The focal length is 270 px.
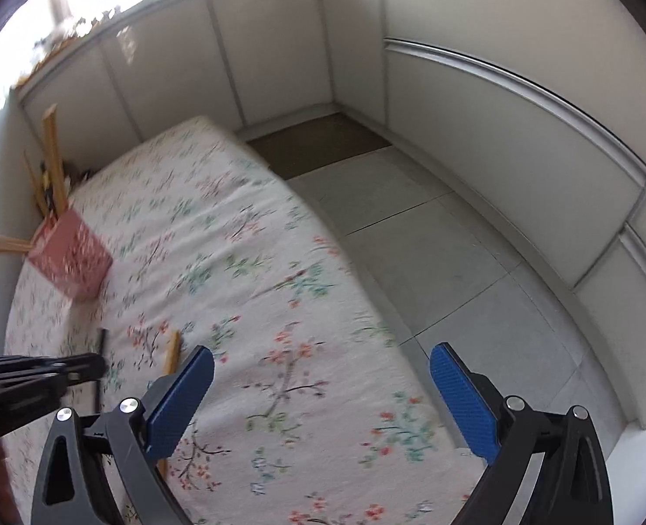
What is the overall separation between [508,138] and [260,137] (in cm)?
95.9

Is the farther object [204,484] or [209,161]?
[209,161]

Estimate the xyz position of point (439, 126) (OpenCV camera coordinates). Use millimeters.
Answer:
(304, -363, 598)

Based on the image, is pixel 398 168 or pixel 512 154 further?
pixel 398 168

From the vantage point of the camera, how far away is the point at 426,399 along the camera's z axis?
147mm

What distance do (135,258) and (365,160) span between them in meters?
0.782

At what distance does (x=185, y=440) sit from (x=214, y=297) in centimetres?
12.1

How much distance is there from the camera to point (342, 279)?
0.687 feet

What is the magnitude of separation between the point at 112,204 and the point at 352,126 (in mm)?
952

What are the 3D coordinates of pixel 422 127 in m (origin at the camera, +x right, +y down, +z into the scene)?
(0.282, -0.386, 0.663)

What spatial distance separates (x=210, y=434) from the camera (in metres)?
0.146

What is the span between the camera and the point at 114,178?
0.424 meters

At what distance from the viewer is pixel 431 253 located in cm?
60.4

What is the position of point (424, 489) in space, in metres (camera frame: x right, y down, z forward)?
(0.060, 0.132, 0.107)

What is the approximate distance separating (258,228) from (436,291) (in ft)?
1.419

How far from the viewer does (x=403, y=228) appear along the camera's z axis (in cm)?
66.2

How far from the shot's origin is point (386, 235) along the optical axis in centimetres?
65.5

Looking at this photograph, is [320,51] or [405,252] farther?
[320,51]

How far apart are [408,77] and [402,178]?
0.320 meters

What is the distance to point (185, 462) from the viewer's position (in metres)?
0.132

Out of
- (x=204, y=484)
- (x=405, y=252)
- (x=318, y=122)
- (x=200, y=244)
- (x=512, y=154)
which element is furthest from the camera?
(x=318, y=122)

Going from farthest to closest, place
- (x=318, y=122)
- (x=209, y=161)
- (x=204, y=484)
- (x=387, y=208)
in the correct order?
1. (x=318, y=122)
2. (x=387, y=208)
3. (x=209, y=161)
4. (x=204, y=484)

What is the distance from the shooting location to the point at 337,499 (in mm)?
112
